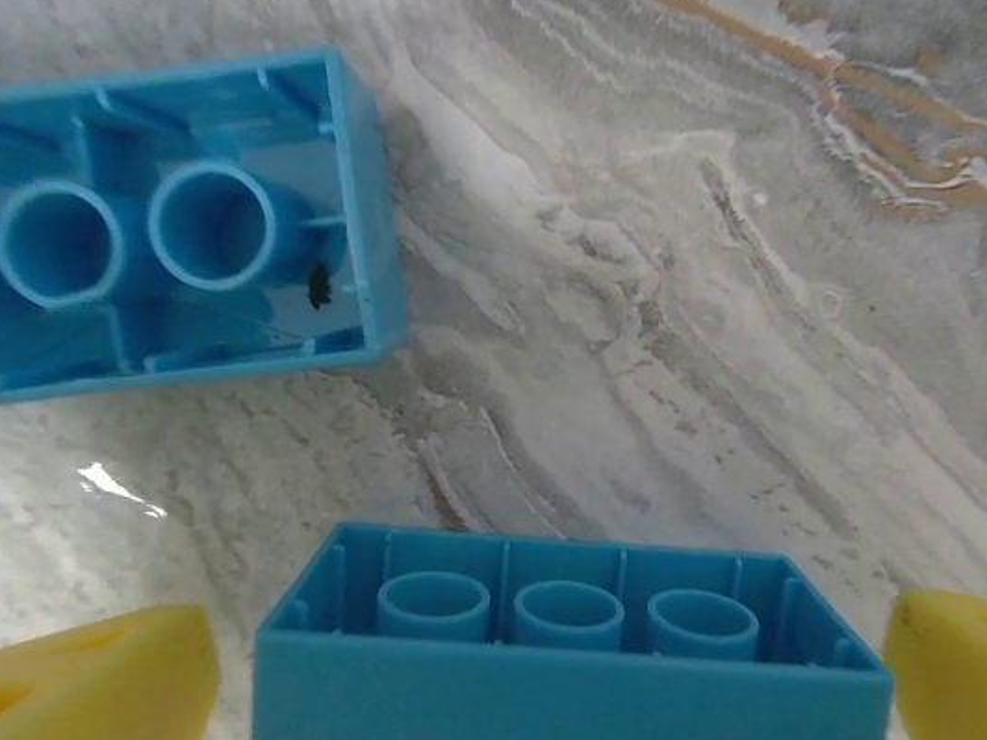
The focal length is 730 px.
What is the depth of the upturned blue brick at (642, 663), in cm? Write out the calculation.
Actual size: about 6.3 cm
Endpoints: (255, 663), (882, 663)
Size in the image = 882 - 255 = 627 px
Distance from the camera = focal length * actual size / size in the image = 730 * 6.3 / 627 = 7.3 cm
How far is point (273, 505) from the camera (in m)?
0.100
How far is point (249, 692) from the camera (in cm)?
10.3
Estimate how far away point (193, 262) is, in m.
0.080
